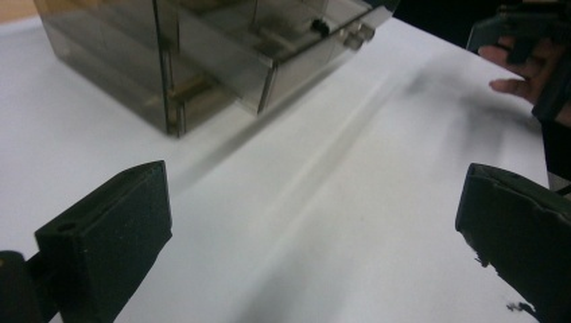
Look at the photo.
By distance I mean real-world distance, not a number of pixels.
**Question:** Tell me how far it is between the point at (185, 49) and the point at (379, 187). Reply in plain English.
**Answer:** Approximately 173 millimetres.

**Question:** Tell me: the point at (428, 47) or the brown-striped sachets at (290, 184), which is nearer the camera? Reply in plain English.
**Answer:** The camera can't see the brown-striped sachets from here.

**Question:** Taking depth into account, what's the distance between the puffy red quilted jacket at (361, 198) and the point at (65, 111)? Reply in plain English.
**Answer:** I don't see a puffy red quilted jacket.

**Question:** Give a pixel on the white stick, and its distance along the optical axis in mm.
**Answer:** I'd need a view that shows the white stick, and this one doesn't.

